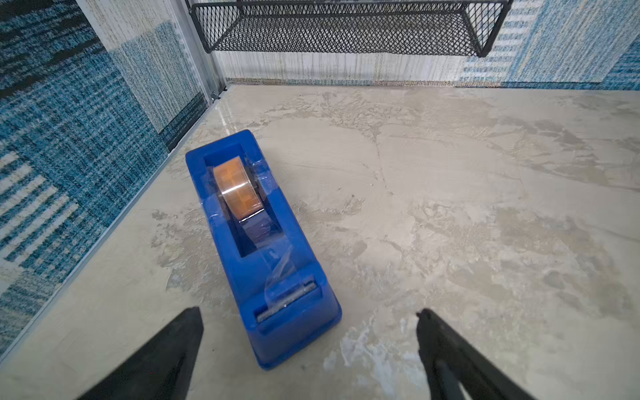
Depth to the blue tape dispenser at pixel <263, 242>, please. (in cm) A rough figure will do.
Approximately 14 centimetres
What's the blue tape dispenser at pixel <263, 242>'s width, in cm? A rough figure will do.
Approximately 5 centimetres
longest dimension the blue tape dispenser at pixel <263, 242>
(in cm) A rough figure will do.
Approximately 16 centimetres
